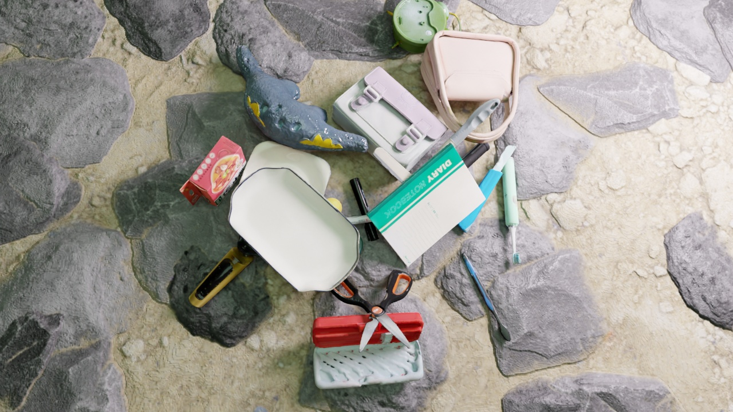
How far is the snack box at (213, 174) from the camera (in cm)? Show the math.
Opposite edges: (239, 145), (192, 204)
True size across the line of sight ≈ 14.2 cm
Size in the image = √((239 − 192)² + (204 − 145)²) = 75 px
Focal length ≈ 530 px
Distance from the camera = focal length × true size ÷ size in the image = 530 × 14.2 ÷ 75 = 100.3 cm
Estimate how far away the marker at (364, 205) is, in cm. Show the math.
Opposite edges: (354, 178), (374, 240)
True size across the line of sight ≈ 13.1 cm
Size in the image = √((374 − 354)² + (240 − 178)²) = 65 px
Distance from the camera = focal length × true size ÷ size in the image = 530 × 13.1 ÷ 65 = 106.8 cm
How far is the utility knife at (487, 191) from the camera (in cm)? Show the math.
Opposite edges: (512, 145), (461, 229)
True size across the line of sight ≈ 20.0 cm
Size in the image = √((512 − 461)² + (229 − 145)²) = 98 px
Distance from the camera = focal length × true size ÷ size in the image = 530 × 20.0 ÷ 98 = 108.2 cm
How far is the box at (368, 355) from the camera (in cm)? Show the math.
Opposite edges: (313, 355), (420, 349)
True size across the line of sight ≈ 19.3 cm
Size in the image = √((420 − 313)² + (355 − 349)²) = 107 px
Distance from the camera = focal length × true size ÷ size in the image = 530 × 19.3 ÷ 107 = 95.6 cm
